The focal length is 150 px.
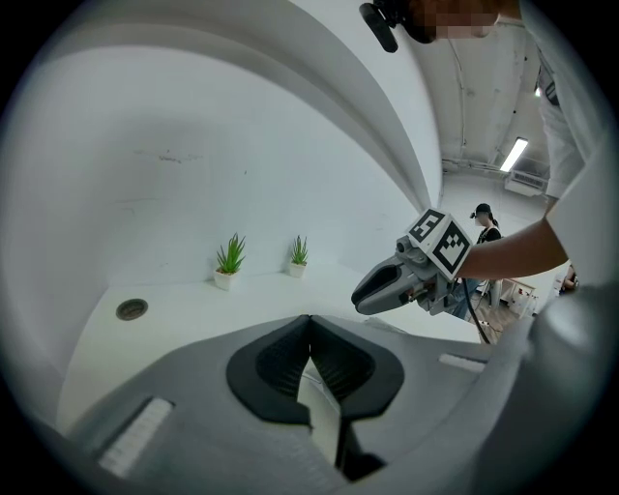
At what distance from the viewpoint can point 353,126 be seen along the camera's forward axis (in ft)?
1.730

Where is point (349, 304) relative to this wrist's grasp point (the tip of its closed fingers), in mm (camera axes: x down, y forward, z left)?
(106, 263, -101)

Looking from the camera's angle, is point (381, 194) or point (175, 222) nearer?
point (175, 222)

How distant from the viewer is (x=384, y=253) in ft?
3.755

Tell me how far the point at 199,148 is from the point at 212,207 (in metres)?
0.139

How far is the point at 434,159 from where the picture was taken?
144.5 cm

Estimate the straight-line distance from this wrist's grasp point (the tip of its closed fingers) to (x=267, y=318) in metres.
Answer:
0.203

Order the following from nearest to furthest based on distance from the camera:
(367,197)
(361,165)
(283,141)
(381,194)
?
(283,141) < (361,165) < (367,197) < (381,194)

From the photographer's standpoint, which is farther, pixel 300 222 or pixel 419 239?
pixel 300 222

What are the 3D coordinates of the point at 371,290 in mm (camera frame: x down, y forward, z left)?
(83, 248, -113)

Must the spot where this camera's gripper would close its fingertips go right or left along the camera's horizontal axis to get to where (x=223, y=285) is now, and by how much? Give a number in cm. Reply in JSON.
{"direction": "left", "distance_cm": 21.1}

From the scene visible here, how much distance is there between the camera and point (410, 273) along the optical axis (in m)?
0.189

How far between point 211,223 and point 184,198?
85 mm

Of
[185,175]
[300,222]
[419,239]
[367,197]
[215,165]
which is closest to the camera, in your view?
[419,239]

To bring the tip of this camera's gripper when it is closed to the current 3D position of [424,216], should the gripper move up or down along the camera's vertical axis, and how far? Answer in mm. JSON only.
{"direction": "up", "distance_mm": 101}

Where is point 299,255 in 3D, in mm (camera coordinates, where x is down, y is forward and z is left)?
(35, 475, 33)

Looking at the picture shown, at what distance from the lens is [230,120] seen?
0.853 feet

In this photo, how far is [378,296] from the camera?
19.8 centimetres

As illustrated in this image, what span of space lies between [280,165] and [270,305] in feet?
1.212

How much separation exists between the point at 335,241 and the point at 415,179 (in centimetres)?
114.3

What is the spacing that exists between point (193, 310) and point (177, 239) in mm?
164

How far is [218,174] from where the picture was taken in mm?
287

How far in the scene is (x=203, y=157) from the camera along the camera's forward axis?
254 mm

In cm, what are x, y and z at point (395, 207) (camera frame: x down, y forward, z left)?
(-30.6, 106.4, -69.2)

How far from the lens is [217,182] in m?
0.291

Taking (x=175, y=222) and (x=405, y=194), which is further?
(x=405, y=194)

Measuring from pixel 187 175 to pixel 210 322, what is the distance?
0.304 m
